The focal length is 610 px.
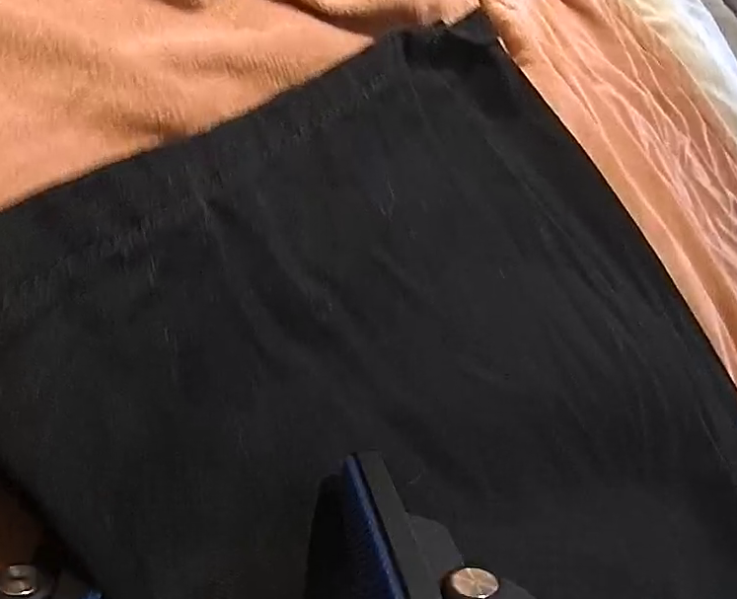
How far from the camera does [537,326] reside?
0.631ft

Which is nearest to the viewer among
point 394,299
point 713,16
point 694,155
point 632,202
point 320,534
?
point 320,534

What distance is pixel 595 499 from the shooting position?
0.183m

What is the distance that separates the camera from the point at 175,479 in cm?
10.7

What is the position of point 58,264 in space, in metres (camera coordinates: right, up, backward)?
(-0.060, 0.007, -0.107)

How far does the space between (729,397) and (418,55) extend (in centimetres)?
22.3

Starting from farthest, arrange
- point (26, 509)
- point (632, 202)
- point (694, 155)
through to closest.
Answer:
point (694, 155) → point (632, 202) → point (26, 509)

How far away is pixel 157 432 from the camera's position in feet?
0.355

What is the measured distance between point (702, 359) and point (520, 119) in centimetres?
14.3

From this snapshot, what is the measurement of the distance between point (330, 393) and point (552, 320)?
3.73 inches

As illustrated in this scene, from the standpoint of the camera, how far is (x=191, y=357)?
121mm

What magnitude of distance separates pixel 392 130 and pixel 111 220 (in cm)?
10.7

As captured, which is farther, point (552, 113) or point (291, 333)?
point (552, 113)

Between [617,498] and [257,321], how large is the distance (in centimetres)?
14.0

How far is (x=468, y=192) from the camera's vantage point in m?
0.203

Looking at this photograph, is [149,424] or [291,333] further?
[291,333]

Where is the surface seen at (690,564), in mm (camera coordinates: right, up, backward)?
(136, -103, -203)

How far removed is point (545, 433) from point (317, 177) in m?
0.101

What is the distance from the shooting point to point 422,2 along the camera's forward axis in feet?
0.819

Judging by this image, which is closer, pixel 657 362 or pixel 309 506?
pixel 309 506

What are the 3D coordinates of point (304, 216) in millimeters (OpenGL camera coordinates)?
(-16, 22, -156)

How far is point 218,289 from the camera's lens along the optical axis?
0.131 meters

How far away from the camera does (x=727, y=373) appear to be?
27.8cm
